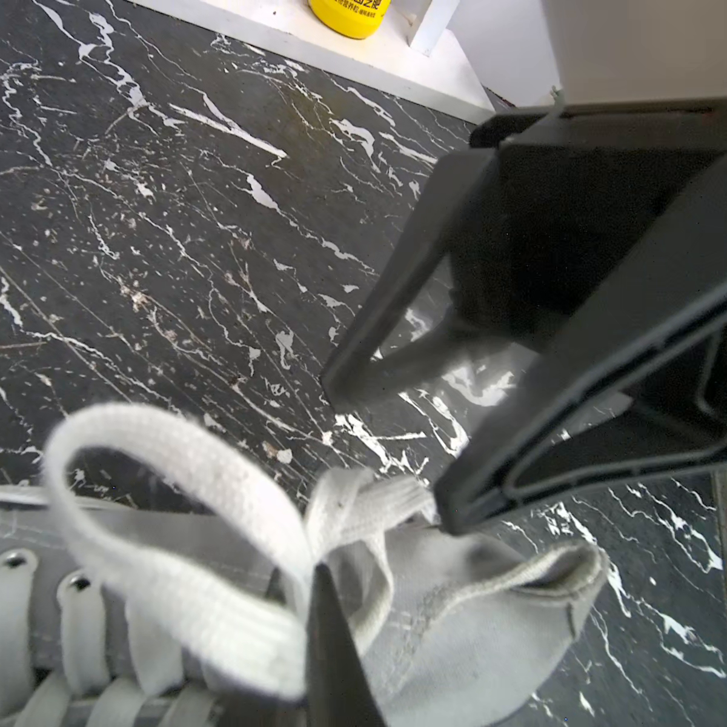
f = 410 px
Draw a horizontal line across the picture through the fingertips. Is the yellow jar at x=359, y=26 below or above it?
above
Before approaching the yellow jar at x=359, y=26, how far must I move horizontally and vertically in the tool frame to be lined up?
right 4.9 cm / up 16.7 cm
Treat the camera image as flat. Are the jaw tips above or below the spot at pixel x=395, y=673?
above
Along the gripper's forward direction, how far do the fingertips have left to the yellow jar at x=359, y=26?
37.5 cm
